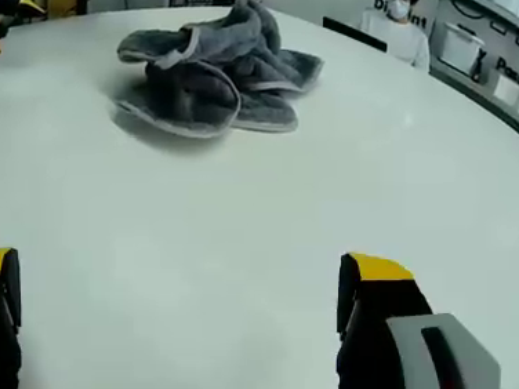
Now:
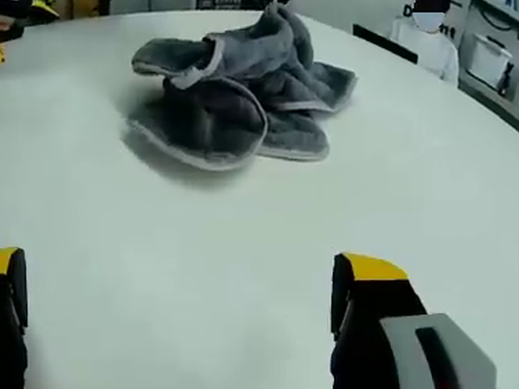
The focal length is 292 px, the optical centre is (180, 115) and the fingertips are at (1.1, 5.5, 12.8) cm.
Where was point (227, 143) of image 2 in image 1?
[205, 116]
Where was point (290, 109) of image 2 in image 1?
[261, 89]
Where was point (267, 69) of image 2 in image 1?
[237, 53]
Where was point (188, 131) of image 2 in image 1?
[170, 107]
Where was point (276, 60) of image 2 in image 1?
[246, 44]
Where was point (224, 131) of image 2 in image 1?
[202, 107]
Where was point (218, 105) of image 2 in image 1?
[196, 86]
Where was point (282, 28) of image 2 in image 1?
[251, 17]
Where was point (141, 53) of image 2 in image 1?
[126, 42]
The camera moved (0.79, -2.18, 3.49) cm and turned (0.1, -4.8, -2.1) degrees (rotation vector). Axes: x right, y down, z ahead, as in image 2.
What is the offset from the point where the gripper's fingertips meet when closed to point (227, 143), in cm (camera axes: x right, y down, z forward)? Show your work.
Same point in image 1: (205, 116)
Lens distortion: small
With the camera's turn undone = (205, 116) rotated by (-0.1, 4.8, 2.1) degrees = (230, 118)
Disparity in y = 118 - 143 = -25 px
Pixels from centre = 118 - 115 = 3 px
Depth = (focal length · move down - pixels from centre · move ahead) / disparity = (292 · (-2.18) - 3 · 3.49) / (-25) = (-636.56 - 10.47) / (-25) = -647.03 / (-25) = 25.9 cm
Right of the camera = (x - centre x) · depth / focal length = (227 - 180) · 25.9 / 292 = 4.2 cm
Down from the camera = (y - centre y) · depth / focal length = (143 - 115) · 25.9 / 292 = 2.5 cm
Offset = (right, down, depth) - fingertips = (4.2, 2.5, 25.9) - (1.1, 5.5, 12.8) = (3.1, -3.0, 13.1) cm
Between the fingers? no
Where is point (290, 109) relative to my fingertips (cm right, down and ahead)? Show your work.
Same point in image 1: (261, 89)
Lens distortion: small
With the camera's turn undone = (261, 89) rotated by (-0.1, 4.8, 2.1) degrees = (289, 92)
Disparity in y = 92 - 109 = -17 px
Pixels from centre = 92 - 115 = -23 px
Depth = (focal length · move down - pixels from centre · move ahead) / disparity = (292 · (-2.18) - (-23) · 3.49) / (-17) = (-636.56 - (-80.27)) / (-17) = -556.29 / (-17) = 32.7 cm
Right of the camera ≈ 13.0 cm
Down from the camera ≈ -0.6 cm
Offset = (right, down, depth) - fingertips = (13.0, -0.6, 32.7) - (1.1, 5.5, 12.8) = (11.9, -6.1, 19.9) cm
Between the fingers? no
